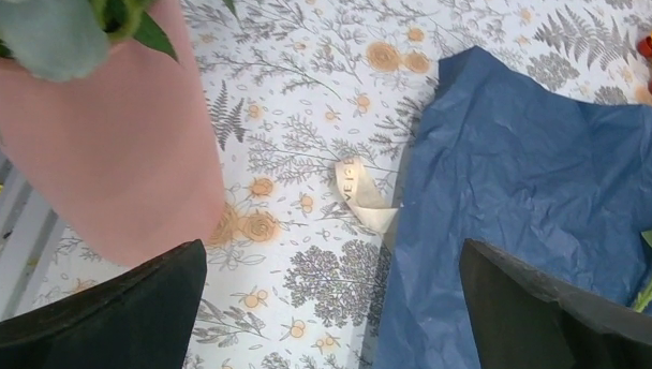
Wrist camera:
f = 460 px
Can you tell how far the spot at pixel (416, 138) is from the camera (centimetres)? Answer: 47.1 cm
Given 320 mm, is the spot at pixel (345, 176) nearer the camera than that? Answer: No
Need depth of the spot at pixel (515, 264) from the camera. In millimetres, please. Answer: 114 mm
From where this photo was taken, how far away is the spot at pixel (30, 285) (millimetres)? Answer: 375 mm
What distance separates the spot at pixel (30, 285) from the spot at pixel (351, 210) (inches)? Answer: 11.0 in
